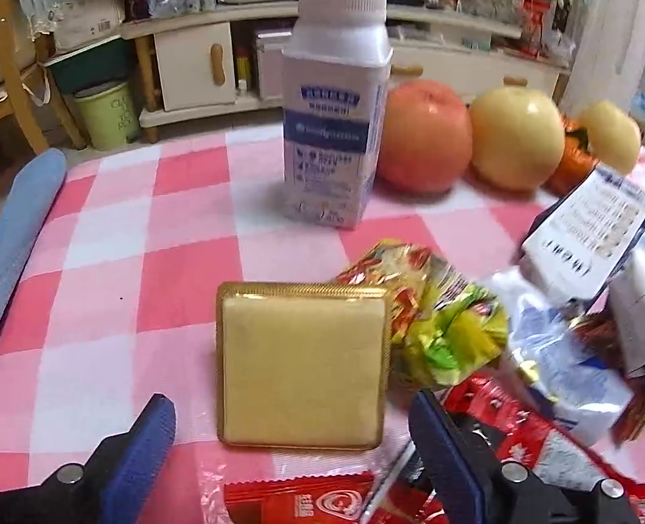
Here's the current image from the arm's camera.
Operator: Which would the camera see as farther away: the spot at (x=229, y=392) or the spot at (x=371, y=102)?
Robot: The spot at (x=371, y=102).
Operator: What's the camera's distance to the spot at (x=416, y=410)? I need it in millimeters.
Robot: Around 106 millimetres.
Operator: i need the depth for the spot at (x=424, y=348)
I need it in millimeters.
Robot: Around 119 millimetres.
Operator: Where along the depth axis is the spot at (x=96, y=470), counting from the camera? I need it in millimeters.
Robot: Around 64 millimetres.
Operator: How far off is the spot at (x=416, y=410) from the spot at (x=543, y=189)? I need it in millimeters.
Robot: Around 247 millimetres.
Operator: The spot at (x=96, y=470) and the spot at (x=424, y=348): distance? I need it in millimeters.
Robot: Around 104 millimetres.
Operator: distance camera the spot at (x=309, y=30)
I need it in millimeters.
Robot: Around 142 millimetres.
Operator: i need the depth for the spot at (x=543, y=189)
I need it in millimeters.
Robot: Around 266 millimetres.
